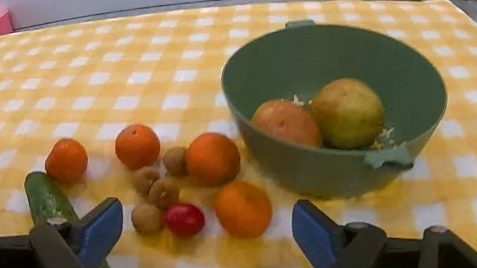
To grasp the red tomato at (185,220), the gripper must open about 2.9 cm.
The camera sees the green colander at (288,63) at a depth of 38.4 cm.
